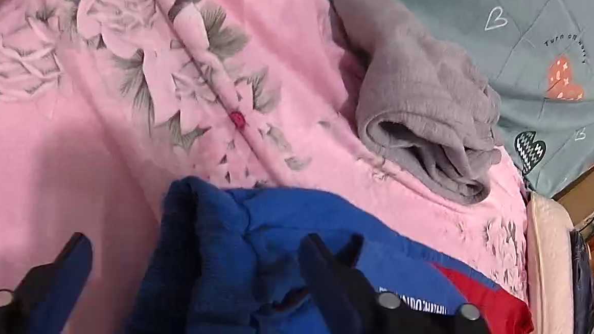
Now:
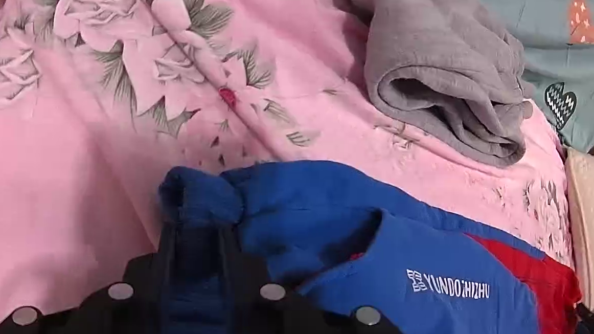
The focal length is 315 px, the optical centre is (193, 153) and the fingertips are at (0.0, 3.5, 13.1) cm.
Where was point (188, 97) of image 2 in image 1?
[201, 115]
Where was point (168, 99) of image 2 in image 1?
[183, 114]
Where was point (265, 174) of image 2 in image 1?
[266, 194]
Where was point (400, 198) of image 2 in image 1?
[376, 225]
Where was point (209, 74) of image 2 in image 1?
[223, 96]
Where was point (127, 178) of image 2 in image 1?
[143, 186]
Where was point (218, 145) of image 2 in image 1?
[225, 162]
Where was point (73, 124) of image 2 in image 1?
[94, 127]
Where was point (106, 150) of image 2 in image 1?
[125, 157]
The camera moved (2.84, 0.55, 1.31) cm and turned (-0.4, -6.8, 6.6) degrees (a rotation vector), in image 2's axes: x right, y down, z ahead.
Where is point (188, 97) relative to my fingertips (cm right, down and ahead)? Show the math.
In image 1: (201, 115)
Lens distortion: small
With the camera's turn undone = (201, 115) rotated by (0.4, 6.8, -6.6) degrees = (234, 110)
Disparity in x = 234 − 188 = 46 px
Pixels from centre = 234 − 193 = 41 px
Depth = (focal length × move right − pixels from centre × move ahead) / disparity = (315 × 2.84 − 41 × 1.31) / 46 = (894.6 − 53.71) / 46 = 840.89 / 46 = 18.3 cm
Right of the camera = (x − centre x) × depth / focal length = (188 − 193) × 18.3 / 315 = -0.3 cm
Down from the camera = (y − centre y) × depth / focal length = (97 − 153) × 18.3 / 315 = -3.3 cm
From the fingertips = (right, down, depth) − fingertips = (-0.3, -3.3, 18.3) − (0.0, 3.5, 13.1) = (-0.3, -6.8, 5.2) cm
Would closing now pinch that exact spot? no
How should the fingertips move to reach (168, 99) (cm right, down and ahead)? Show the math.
In image 1: (183, 114)
Lens distortion: small
With the camera's turn undone = (183, 114) rotated by (0.4, 6.8, -6.6) degrees = (216, 111)
Disparity in x = 216 − 168 = 48 px
Pixels from centre = 216 − 193 = 23 px
Depth = (focal length × move right − pixels from centre × move ahead) / disparity = (315 × 2.84 − 23 × 1.31) / 48 = (894.6 − 30.13) / 48 = 864.47 / 48 = 18.0 cm
Right of the camera = (x − centre x) × depth / focal length = (168 − 193) × 18.0 / 315 = -1.4 cm
Down from the camera = (y − centre y) × depth / focal length = (99 − 153) × 18.0 / 315 = -3.1 cm
From the fingertips = (right, down, depth) − fingertips = (-1.4, -3.1, 18.0) − (0.0, 3.5, 13.1) = (-1.4, -6.6, 4.9) cm
Would closing now pinch that exact spot? no
